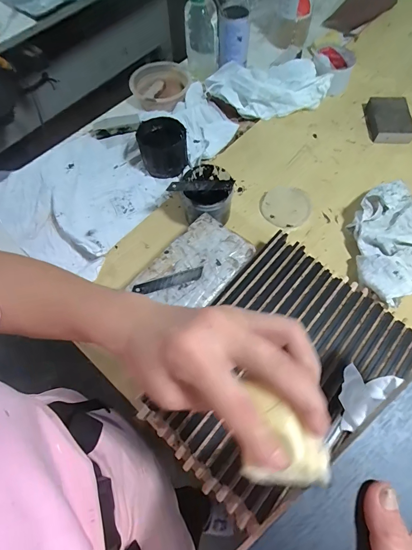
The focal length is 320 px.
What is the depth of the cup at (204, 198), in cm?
52.2
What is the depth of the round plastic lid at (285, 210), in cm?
55.6
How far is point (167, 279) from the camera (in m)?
0.43
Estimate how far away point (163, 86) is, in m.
0.68
